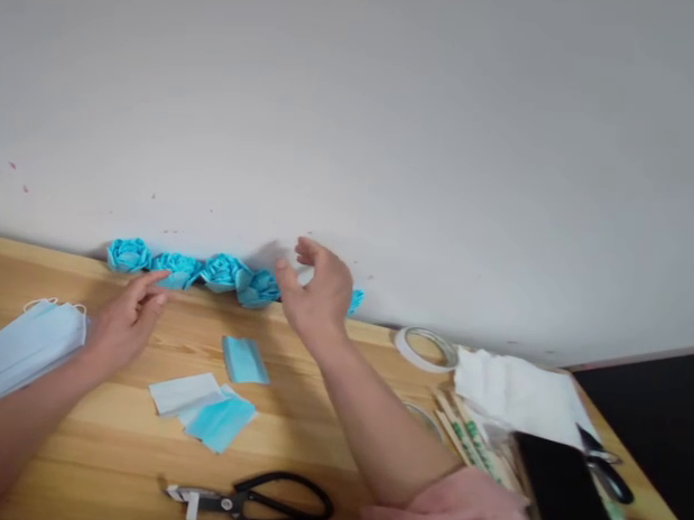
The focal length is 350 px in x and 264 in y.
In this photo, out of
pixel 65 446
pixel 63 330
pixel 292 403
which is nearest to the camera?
pixel 65 446

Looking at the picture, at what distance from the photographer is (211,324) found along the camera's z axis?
0.414m

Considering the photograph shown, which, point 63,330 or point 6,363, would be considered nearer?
point 6,363

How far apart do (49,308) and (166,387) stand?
0.572 ft

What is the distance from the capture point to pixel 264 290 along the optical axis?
460 mm

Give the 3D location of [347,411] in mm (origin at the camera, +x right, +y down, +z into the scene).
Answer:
(5, 179, 332)

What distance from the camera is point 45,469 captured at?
0.191 metres

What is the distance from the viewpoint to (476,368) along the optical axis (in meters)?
0.617

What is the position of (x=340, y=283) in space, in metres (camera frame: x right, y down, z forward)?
(-0.006, 0.030, 0.380)

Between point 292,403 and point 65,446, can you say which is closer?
point 65,446

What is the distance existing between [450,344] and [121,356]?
498mm

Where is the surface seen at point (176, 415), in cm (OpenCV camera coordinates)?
(-14.8, 20.0, 29.5)

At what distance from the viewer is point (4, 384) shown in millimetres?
208

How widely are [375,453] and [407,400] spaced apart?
195mm

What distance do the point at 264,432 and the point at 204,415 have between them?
6.5 cm

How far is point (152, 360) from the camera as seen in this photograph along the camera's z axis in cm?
32.6

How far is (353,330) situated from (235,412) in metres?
0.255

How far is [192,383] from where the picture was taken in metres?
0.333

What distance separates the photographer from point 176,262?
1.351ft

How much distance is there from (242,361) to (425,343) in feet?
1.050

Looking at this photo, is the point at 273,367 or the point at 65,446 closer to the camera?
the point at 65,446

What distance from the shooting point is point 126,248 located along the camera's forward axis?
380 millimetres

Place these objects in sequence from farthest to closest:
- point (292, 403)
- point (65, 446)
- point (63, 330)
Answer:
point (292, 403)
point (63, 330)
point (65, 446)
